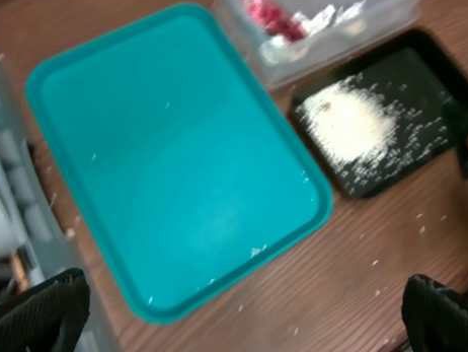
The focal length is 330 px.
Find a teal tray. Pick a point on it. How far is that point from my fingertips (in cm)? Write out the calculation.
Where the fingertips would meet: at (243, 286), depth ≈ 9.5 cm
Teal tray: at (198, 183), depth ≈ 46.1 cm
Forward = object depth - fingertip depth = 46.1 - 9.5 = 36.6 cm
Right of the fingertips ≈ -6.8 cm
Down from the fingertips ≈ -1.6 cm
Total distance = √(forward² + right² + down²) = √(36.6² + (-6.8)² + (-1.6)²) = 37.3 cm
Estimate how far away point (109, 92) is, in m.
0.489
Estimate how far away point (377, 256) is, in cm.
45.4
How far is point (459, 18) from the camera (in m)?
0.587
